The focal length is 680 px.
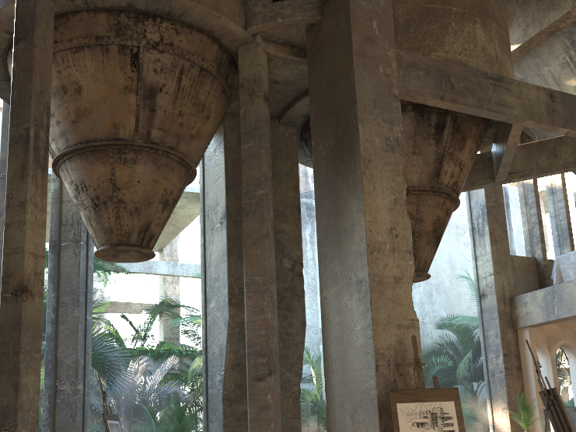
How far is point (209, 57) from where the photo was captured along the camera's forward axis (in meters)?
9.38

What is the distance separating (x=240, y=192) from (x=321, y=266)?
313 cm

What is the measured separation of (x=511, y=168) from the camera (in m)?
13.1

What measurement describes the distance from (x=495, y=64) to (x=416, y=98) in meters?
1.91

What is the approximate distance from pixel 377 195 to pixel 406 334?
1.59m

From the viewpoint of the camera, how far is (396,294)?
294 inches

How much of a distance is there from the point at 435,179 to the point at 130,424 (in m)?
34.9

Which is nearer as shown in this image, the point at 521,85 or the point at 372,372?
the point at 372,372

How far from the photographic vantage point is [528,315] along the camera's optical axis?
14.8 meters

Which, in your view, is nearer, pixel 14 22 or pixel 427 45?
pixel 14 22

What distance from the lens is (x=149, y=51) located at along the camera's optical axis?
8848 mm

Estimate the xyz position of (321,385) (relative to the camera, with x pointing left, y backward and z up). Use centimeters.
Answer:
(-227, -4533, -1147)

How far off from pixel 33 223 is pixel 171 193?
2.38 metres

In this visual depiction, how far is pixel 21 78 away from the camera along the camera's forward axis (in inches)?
310

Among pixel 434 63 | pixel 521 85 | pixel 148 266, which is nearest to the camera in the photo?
pixel 434 63

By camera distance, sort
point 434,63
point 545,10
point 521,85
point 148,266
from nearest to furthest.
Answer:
1. point 434,63
2. point 521,85
3. point 545,10
4. point 148,266

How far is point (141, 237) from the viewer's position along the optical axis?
30.0 ft

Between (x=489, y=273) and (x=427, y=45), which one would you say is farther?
(x=489, y=273)

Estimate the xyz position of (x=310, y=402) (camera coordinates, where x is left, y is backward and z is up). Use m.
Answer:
(-1.55, -45.78, -12.79)

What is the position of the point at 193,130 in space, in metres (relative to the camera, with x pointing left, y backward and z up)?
(1.29, -9.48, 1.15)

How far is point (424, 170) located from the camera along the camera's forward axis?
10.9 m

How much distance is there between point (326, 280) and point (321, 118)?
2071 millimetres

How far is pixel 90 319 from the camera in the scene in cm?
3815
